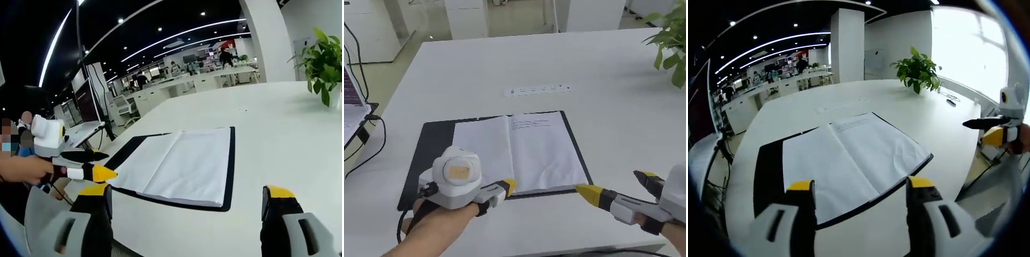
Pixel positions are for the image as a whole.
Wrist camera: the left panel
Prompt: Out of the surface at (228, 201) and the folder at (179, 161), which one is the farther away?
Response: The folder at (179, 161)

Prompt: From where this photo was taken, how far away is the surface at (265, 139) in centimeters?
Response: 31.6cm

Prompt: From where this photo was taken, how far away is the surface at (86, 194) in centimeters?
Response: 7.6cm

